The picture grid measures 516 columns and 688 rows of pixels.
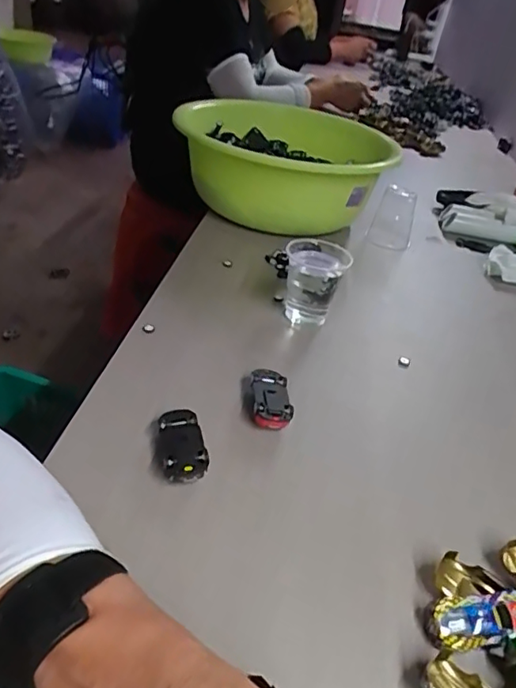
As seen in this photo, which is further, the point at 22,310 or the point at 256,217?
the point at 22,310

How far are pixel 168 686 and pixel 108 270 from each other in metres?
2.043

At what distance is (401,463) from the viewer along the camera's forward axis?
1.706ft

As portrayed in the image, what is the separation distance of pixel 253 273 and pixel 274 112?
302mm

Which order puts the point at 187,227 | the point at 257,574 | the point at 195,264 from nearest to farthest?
the point at 257,574 → the point at 195,264 → the point at 187,227

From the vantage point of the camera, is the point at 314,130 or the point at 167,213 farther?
the point at 167,213

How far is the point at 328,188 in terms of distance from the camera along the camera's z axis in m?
0.666

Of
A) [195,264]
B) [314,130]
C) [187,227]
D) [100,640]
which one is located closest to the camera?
[100,640]

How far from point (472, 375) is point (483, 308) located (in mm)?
115

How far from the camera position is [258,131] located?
33.20 inches

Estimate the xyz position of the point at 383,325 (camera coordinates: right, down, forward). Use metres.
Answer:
(0.140, -0.021, 0.612)

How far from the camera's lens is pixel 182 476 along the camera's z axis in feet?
1.225

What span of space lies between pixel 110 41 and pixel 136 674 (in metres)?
1.555

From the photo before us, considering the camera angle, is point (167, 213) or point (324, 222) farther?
point (167, 213)

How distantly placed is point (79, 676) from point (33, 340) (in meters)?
1.555

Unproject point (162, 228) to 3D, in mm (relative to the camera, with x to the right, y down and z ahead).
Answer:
(-238, -288, 1366)

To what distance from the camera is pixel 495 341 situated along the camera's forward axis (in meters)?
0.584

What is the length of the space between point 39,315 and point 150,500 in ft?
4.915

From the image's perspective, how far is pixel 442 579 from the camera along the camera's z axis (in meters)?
0.339

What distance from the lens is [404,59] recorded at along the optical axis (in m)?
2.089

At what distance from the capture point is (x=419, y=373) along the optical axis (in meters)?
0.541

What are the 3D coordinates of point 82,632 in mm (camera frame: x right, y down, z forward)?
(-72, 118, 225)

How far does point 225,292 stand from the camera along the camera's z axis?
24.51 inches
